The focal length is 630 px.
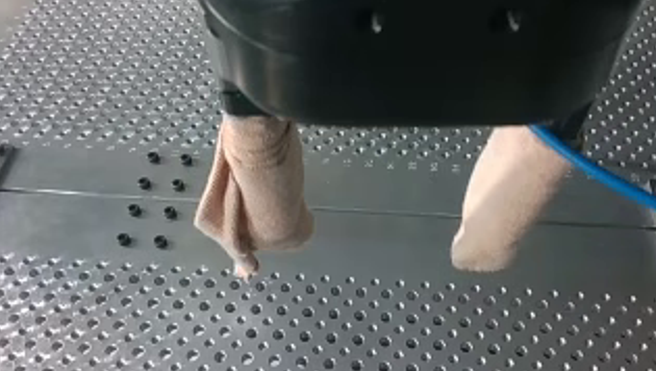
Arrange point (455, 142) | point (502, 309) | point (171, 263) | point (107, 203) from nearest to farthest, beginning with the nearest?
1. point (502, 309)
2. point (171, 263)
3. point (107, 203)
4. point (455, 142)

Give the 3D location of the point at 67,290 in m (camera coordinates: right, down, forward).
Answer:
(-0.203, 0.082, 0.503)

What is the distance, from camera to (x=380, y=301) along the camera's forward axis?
1.607ft

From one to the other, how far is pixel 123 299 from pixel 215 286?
7.0 centimetres

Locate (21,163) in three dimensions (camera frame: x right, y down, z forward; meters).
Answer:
(-0.277, -0.020, 0.587)

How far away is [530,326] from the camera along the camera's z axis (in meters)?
0.47

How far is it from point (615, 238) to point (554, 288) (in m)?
0.08

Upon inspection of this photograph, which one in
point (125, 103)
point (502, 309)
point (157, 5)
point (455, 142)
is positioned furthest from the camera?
point (157, 5)

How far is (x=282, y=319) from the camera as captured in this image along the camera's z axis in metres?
0.48

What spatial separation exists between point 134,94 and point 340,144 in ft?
0.71

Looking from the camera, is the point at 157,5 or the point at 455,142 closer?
the point at 455,142

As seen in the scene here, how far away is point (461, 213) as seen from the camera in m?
0.54

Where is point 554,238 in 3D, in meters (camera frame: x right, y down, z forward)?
(0.189, 0.044, 0.522)

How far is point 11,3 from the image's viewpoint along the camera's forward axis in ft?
2.43

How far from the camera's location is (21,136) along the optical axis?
608 millimetres

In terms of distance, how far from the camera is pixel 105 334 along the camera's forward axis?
1.570 feet

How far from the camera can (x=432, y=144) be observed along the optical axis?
591 mm

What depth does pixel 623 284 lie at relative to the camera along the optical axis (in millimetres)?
493

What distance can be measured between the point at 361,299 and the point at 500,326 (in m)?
0.11

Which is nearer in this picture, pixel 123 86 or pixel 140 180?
pixel 140 180

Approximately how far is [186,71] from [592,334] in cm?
45.6

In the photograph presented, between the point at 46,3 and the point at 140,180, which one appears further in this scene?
the point at 46,3

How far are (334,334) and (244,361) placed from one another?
6.8 cm
